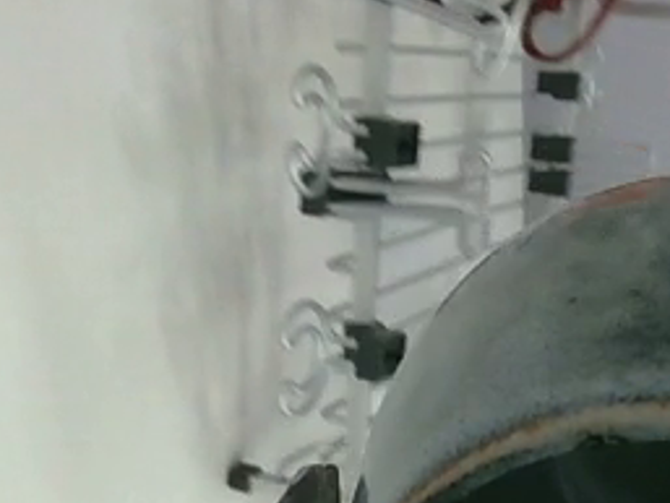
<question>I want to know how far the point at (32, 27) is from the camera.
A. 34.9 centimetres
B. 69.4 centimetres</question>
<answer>A</answer>
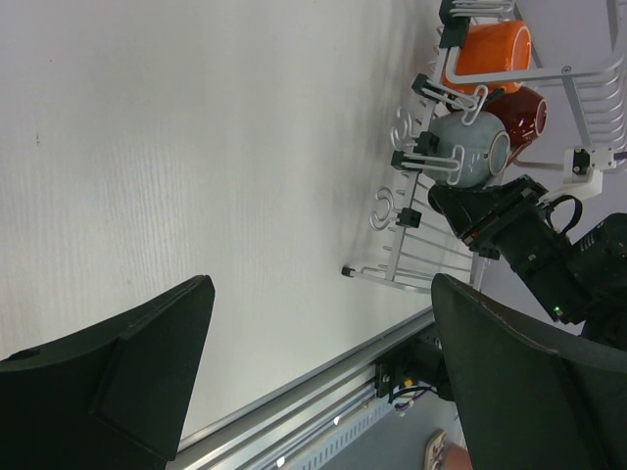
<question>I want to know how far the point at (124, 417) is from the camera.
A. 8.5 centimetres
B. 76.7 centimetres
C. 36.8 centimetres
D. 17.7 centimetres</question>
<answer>A</answer>
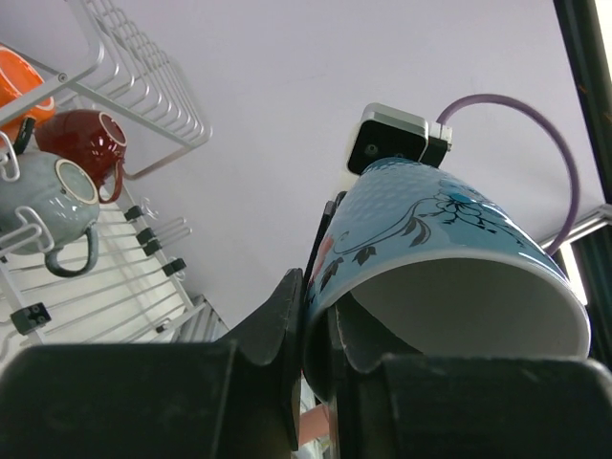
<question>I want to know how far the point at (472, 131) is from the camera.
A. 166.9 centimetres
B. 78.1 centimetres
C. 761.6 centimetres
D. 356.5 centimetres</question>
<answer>B</answer>
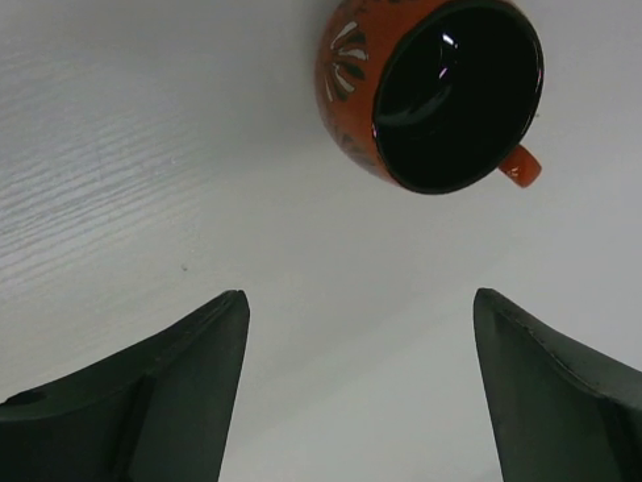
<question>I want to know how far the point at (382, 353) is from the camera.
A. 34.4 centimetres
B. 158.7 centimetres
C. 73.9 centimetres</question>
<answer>A</answer>
